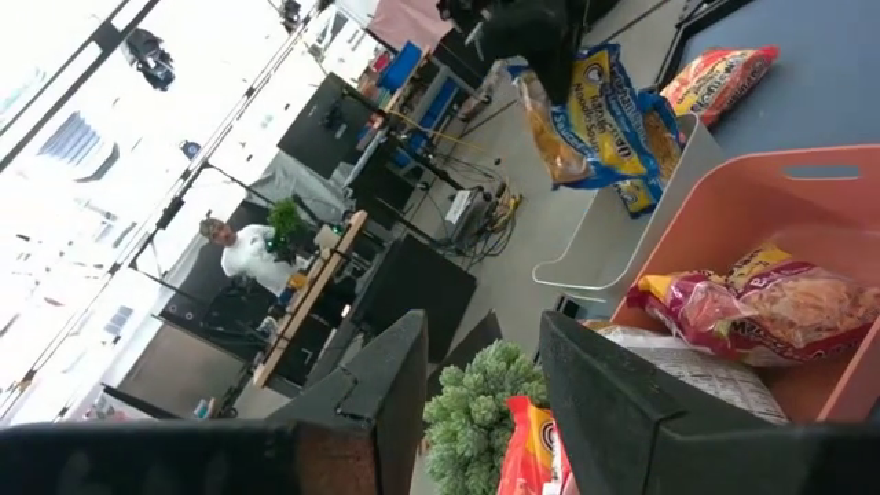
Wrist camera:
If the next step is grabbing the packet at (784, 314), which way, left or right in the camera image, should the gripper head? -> right
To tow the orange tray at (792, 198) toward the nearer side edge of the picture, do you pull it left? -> no
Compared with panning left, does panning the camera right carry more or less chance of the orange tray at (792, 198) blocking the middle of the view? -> more
